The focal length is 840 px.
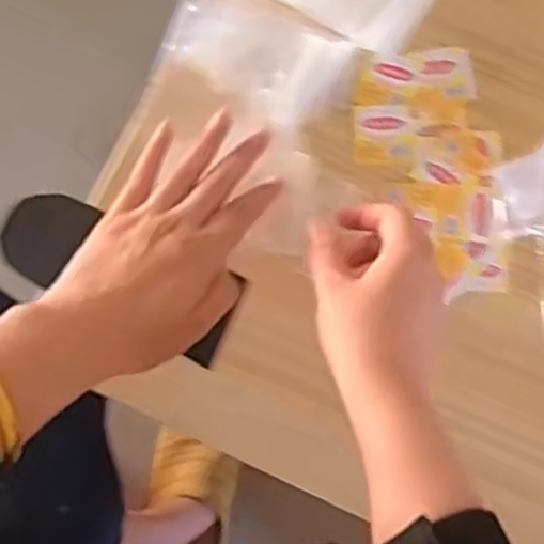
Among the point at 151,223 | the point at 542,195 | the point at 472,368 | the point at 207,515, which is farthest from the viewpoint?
the point at 207,515

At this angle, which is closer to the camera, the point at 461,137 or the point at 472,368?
the point at 461,137

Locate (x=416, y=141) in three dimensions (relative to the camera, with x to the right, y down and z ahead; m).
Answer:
(0.098, -0.089, 0.561)

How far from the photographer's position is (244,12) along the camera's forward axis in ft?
1.900

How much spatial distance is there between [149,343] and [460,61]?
11.63 inches

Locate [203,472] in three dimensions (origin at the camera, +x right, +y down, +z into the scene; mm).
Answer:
(-77, 227, 963)

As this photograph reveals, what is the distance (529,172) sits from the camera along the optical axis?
1.801ft

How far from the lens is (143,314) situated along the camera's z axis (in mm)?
464

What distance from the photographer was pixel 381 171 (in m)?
0.568

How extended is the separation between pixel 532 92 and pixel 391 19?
13.5 centimetres

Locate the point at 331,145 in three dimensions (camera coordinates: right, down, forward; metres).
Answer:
(0.043, -0.090, 0.589)

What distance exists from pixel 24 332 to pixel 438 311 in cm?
22.2

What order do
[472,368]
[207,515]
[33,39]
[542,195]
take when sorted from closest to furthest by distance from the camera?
[542,195] → [472,368] → [207,515] → [33,39]

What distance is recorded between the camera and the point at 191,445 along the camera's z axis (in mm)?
987

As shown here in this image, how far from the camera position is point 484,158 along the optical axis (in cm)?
56.1

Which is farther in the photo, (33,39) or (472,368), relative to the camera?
(33,39)

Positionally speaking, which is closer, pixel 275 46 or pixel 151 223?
pixel 151 223

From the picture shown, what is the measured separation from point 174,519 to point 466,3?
60.2cm

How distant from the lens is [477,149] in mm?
565

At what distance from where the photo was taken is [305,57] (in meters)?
0.562

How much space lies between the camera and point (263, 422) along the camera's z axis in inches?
41.44

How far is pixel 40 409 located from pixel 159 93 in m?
0.235

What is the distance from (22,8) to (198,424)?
91.0cm
